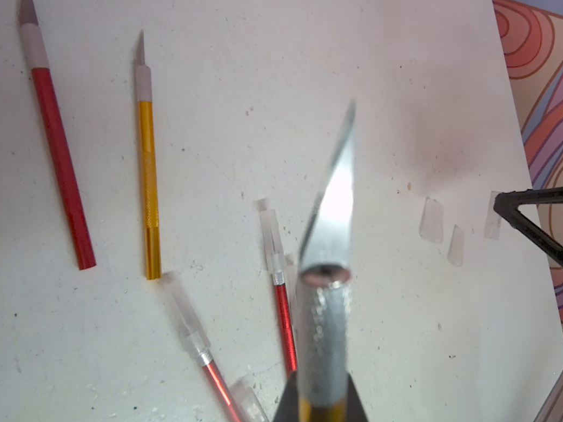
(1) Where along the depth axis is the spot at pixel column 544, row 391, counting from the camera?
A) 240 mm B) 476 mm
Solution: B)
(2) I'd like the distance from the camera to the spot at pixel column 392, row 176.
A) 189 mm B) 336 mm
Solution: B)
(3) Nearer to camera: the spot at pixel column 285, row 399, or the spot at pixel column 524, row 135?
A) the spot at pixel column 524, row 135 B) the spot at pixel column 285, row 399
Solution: B)
